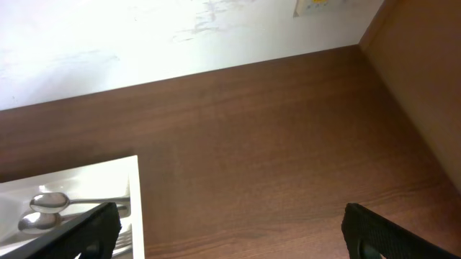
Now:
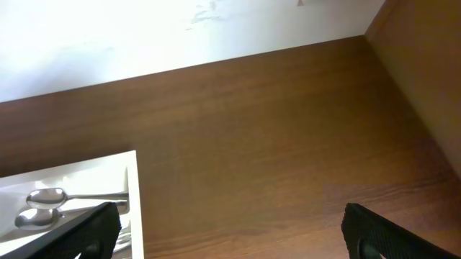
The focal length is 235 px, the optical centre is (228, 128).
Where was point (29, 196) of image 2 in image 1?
[32, 200]
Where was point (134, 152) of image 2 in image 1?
[135, 157]
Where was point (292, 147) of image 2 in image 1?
[290, 152]
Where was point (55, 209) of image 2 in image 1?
[57, 213]
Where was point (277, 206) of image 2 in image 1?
[275, 210]
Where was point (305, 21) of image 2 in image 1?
[301, 32]
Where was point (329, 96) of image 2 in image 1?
[325, 102]
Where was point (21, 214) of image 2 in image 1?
[24, 217]
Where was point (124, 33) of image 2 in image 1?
[128, 43]
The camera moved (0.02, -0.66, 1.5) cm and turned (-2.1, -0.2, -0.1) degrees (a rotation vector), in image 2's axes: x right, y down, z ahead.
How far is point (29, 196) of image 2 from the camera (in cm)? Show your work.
Match in image 1: (32, 200)
Lens distortion: small
Without the rotation = (32, 200) rotated by (2.1, 0.2, 0.1) degrees = (35, 190)
Parallax in x = 35 − 29 = 6 px, too small to triangulate
Depth ≈ 43.0 cm
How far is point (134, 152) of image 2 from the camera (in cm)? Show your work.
Match in image 1: (135, 157)
Lens distortion: small
Without the rotation = (135, 157) rotated by (2.1, 0.2, 0.1) degrees = (136, 148)
Parallax in y = 148 − 152 = -4 px, too small to triangulate
Depth ≈ 44.5 cm
